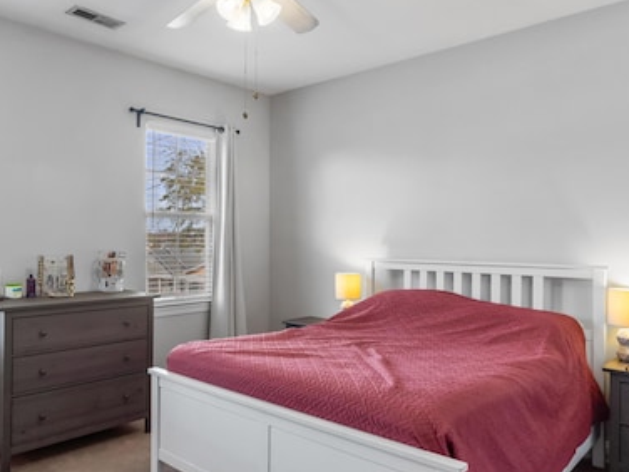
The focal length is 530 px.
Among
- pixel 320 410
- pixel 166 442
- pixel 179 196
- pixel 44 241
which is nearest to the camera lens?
pixel 320 410

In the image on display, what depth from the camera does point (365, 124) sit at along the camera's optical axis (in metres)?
4.63

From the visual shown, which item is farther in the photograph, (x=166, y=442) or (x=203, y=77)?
(x=203, y=77)

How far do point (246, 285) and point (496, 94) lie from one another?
269cm

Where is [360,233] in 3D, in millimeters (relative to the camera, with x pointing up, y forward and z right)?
(24, 4632, 369)

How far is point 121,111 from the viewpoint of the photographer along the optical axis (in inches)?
158

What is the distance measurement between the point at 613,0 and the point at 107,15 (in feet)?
10.2

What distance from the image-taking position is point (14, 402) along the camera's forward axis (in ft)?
9.60

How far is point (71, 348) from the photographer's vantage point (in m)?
3.19

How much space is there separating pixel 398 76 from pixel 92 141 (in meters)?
2.48

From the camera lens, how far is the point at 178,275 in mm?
4500

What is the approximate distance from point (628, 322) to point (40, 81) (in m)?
3.93

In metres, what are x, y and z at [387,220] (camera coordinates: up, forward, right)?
(0.13, 4.48, 0.57)

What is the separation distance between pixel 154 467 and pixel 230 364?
2.48 ft

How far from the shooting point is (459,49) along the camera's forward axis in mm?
4108

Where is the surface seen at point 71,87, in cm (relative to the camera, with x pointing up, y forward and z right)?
(107, 367, -177)

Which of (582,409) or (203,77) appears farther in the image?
(203,77)

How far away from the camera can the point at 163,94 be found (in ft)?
14.2

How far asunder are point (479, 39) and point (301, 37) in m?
1.27

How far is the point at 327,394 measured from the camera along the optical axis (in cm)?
216

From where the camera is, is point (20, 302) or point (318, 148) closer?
point (20, 302)

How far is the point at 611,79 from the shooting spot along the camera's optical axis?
11.5ft

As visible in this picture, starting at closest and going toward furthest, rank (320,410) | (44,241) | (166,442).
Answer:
(320,410), (166,442), (44,241)
